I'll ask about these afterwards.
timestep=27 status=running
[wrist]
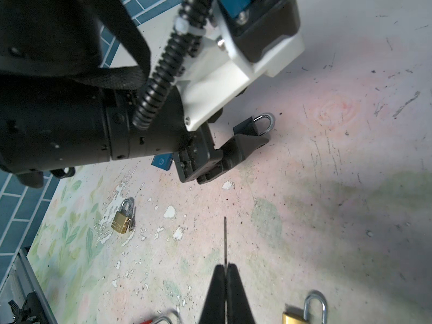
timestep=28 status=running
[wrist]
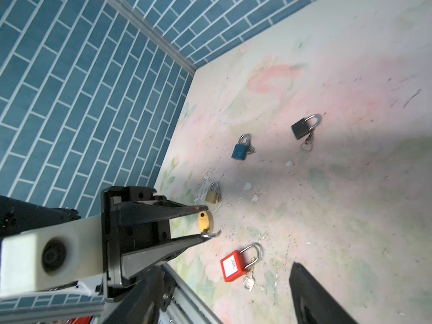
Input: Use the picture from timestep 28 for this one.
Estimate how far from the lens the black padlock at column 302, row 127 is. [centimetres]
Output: 34.1 centimetres
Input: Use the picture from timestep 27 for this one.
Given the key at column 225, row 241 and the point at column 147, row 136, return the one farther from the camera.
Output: the key at column 225, row 241
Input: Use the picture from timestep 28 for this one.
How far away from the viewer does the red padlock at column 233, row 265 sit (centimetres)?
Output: 33.5 centimetres
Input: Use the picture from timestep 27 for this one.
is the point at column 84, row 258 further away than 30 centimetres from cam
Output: yep
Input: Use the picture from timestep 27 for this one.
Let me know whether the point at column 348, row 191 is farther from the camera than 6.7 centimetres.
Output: yep
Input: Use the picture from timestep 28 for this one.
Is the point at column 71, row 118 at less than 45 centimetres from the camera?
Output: nope
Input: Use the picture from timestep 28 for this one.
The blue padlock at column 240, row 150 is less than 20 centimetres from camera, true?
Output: nope
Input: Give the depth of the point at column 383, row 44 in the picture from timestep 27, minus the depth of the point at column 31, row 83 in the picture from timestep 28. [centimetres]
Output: -40.0 centimetres
